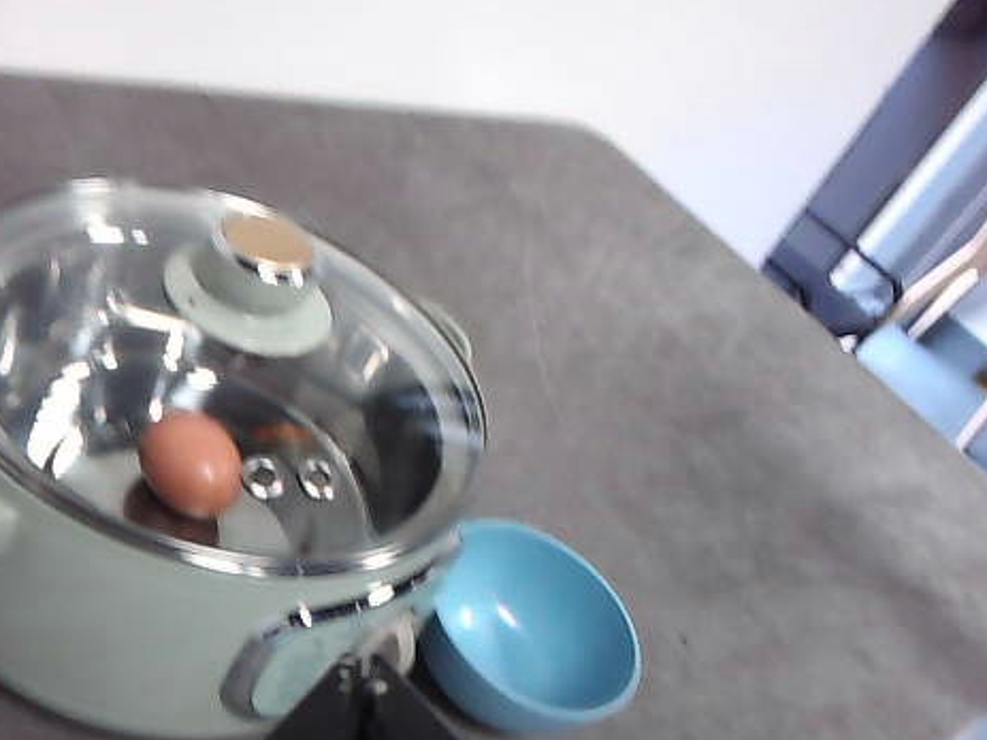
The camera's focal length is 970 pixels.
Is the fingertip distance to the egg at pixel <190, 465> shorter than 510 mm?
yep
